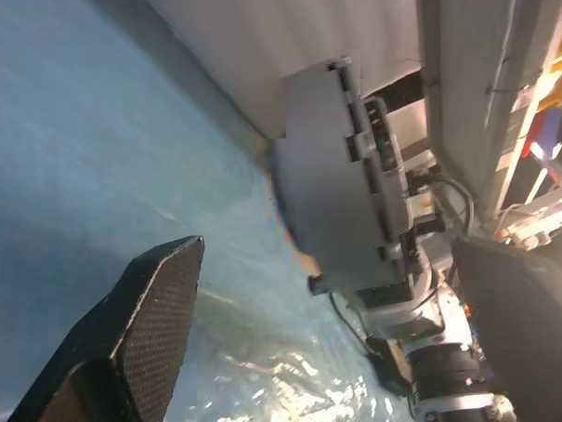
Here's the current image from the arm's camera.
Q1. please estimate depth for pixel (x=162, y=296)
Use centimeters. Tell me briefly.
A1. Seen from the camera, pixel (x=162, y=296) lies at a depth of 7.6 cm.

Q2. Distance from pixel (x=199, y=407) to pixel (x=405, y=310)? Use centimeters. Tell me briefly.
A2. The distance of pixel (x=405, y=310) from pixel (x=199, y=407) is about 16.0 cm.

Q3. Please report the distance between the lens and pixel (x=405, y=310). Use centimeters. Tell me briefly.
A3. The range from the camera to pixel (x=405, y=310) is 27.2 cm.

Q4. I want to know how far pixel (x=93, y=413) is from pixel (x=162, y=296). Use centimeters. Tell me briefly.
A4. The actual distance between pixel (x=93, y=413) and pixel (x=162, y=296) is close to 2.3 cm.

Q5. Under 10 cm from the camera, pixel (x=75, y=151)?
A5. no

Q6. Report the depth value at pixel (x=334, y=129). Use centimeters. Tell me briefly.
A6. The distance from the camera to pixel (x=334, y=129) is 11.6 cm.

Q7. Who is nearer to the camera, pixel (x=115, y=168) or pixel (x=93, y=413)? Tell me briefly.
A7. Of pixel (x=115, y=168) and pixel (x=93, y=413), the shallower in depth is pixel (x=93, y=413).

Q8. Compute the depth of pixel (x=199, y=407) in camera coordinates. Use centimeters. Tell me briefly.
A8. The depth of pixel (x=199, y=407) is 20.3 cm.

